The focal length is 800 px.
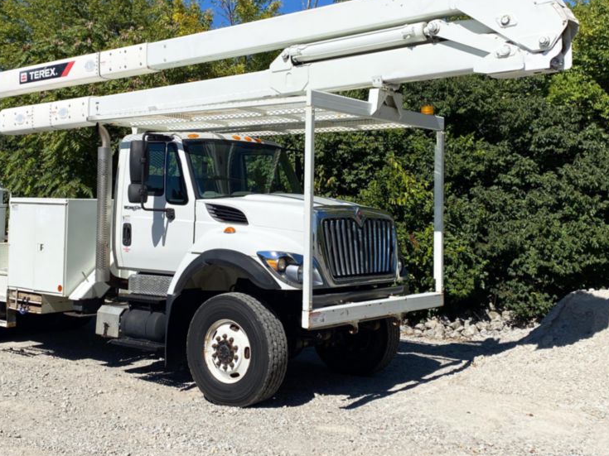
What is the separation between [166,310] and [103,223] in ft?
5.12

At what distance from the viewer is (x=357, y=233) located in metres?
7.62

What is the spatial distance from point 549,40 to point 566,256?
559cm

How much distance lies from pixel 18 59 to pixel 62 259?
905 cm

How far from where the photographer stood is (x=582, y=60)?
1369 cm

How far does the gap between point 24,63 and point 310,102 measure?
10506mm

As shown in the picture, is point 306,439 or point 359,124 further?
point 359,124

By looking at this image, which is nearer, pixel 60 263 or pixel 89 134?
pixel 60 263

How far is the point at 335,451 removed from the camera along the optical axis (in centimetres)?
603

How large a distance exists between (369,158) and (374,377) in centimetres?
494

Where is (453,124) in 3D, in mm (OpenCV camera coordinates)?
(2417, -1695, 13153)

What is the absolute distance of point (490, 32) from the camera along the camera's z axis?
6541mm

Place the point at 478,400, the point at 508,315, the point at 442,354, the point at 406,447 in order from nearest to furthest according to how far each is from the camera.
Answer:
the point at 406,447 → the point at 478,400 → the point at 442,354 → the point at 508,315

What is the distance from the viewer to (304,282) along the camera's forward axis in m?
6.61

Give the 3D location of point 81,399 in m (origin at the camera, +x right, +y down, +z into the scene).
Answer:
(-2.06, 1.58, 7.32)

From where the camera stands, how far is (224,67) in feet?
54.9

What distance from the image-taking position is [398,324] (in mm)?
8425

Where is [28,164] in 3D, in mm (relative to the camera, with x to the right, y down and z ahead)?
(-4694, -1083, 13270)

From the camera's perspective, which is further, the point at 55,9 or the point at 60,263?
the point at 55,9

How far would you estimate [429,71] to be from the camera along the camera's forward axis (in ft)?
22.4

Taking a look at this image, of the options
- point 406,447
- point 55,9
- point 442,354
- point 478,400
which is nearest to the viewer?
point 406,447

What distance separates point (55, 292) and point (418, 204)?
543 cm

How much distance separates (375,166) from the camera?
41.8 feet
